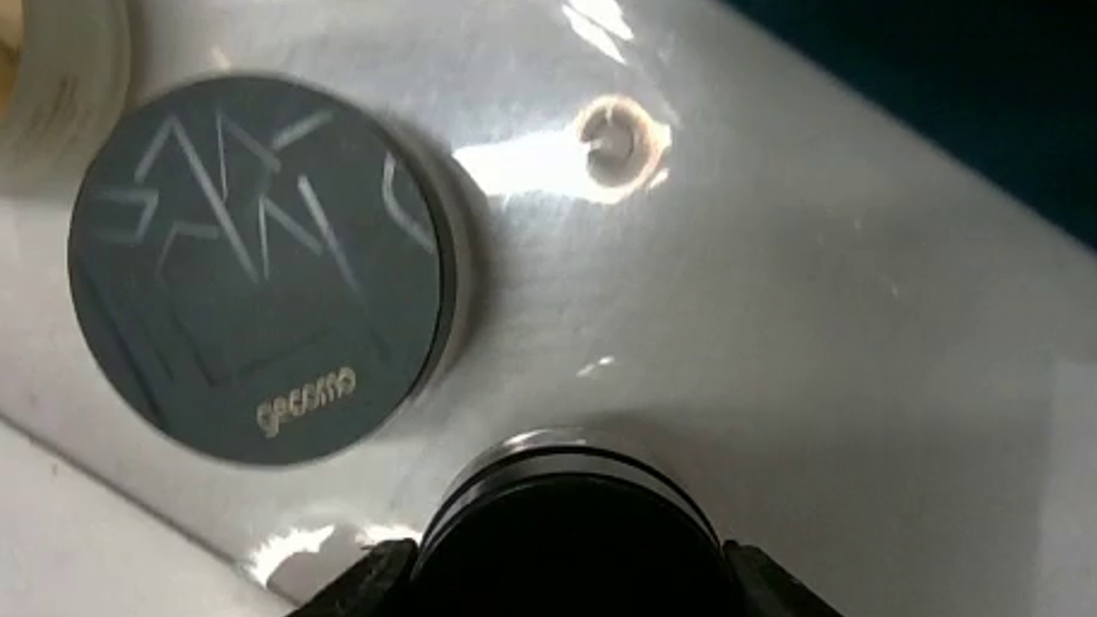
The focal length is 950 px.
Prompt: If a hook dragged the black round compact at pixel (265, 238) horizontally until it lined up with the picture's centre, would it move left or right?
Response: right

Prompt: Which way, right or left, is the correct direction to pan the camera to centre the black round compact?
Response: left

